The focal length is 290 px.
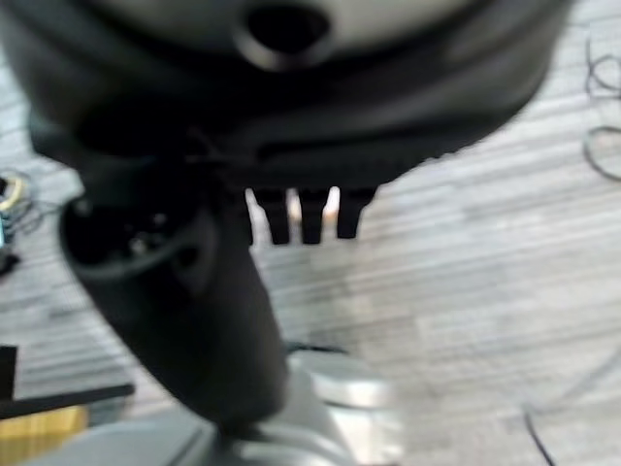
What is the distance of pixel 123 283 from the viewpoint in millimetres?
66

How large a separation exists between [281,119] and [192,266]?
1.58 inches

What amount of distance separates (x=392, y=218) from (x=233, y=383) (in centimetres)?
56.3

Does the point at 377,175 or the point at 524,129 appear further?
the point at 524,129

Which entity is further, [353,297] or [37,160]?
[37,160]

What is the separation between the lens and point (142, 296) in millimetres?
68

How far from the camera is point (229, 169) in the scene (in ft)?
0.210

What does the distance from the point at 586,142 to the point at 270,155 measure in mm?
814

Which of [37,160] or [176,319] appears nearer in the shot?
[176,319]

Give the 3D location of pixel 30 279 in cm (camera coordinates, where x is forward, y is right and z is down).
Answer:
(70.3, -66.5, 8.5)

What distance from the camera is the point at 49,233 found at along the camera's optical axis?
737 millimetres

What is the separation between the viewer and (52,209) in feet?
2.466

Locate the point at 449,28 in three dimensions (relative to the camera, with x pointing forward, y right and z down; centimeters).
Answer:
(4.4, 2.1, -3.2)

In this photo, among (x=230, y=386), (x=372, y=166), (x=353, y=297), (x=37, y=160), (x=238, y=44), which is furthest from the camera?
(x=37, y=160)

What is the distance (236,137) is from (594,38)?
40.66 inches

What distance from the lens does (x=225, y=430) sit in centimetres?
10.9

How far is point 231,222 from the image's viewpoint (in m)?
0.078

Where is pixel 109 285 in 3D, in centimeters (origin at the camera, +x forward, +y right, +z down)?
(6.6, -4.4, 0.9)

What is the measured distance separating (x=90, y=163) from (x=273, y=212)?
66 millimetres

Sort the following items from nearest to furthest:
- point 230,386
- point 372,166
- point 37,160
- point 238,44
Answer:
point 238,44 → point 372,166 → point 230,386 → point 37,160

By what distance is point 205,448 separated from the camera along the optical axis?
10.6cm

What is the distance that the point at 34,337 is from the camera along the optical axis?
654mm
